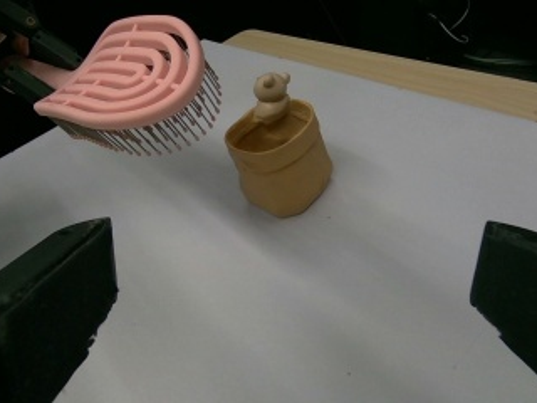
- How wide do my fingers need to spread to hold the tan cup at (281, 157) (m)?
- 0.072 m
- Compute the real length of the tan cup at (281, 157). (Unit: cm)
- 11.7 cm
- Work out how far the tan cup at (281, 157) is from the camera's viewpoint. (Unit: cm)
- 27.4 cm
